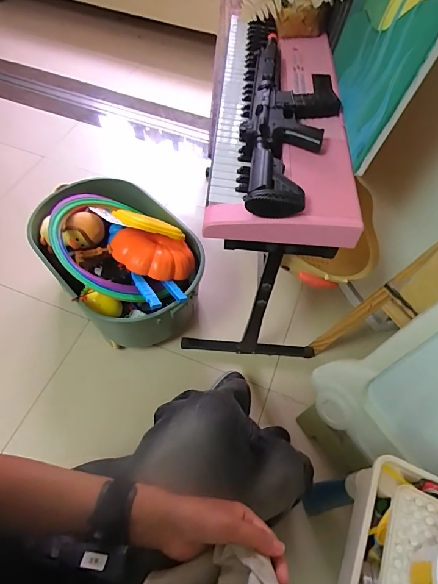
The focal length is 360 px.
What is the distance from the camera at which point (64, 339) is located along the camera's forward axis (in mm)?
1098

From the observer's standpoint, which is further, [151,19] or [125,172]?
[151,19]

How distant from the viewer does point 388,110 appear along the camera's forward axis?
522mm

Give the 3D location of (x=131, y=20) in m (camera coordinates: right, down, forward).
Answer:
(-0.442, -1.373, 1.795)

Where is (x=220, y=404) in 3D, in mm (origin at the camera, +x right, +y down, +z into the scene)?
(2, 142, 448)

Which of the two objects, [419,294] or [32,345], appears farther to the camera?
[32,345]

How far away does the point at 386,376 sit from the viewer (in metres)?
0.720

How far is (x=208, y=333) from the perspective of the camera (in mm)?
1070

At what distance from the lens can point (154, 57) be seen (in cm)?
195.9

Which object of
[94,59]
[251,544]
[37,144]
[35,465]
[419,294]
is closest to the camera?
[251,544]

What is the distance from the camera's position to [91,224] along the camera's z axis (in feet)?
3.133

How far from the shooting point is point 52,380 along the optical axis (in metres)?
1.003

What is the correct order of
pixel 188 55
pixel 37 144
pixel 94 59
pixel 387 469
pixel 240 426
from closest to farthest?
1. pixel 240 426
2. pixel 387 469
3. pixel 37 144
4. pixel 94 59
5. pixel 188 55

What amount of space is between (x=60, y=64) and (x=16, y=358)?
1.364 metres

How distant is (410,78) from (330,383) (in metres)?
0.586

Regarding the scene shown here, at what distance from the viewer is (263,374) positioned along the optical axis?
41.32 inches

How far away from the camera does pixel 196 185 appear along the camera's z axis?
1.496 meters

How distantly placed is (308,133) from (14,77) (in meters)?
1.618

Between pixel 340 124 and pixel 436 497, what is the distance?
2.138 feet

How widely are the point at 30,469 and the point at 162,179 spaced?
1325mm

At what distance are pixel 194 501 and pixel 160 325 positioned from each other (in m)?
0.686

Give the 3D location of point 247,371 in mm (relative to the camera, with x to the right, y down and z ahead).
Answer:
(84, 235, 1047)

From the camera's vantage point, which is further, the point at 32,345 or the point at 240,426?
the point at 32,345
